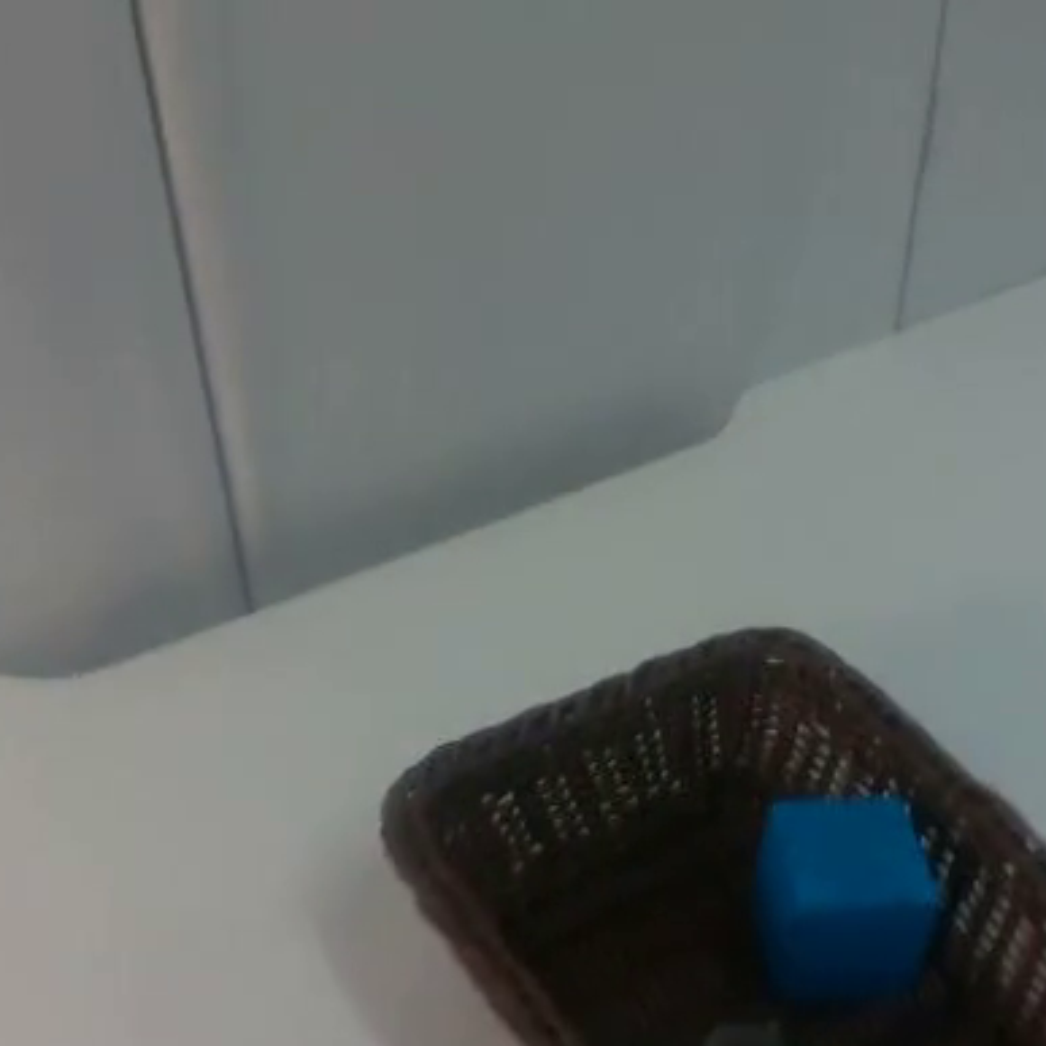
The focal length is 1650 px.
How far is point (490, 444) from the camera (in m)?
0.815
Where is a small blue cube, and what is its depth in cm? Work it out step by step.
Location: (850, 904)
Edge pixels: (844, 802), (850, 1001)
Size in the image = √((850 − 844)² + (1001 − 802)²) = 199 px
Actual size ≈ 7.0 cm
Distance from the camera = focal length × actual size / size in the image = 1650 × 7.0 / 199 = 58.0 cm
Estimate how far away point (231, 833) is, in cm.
65.0
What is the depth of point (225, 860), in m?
0.639
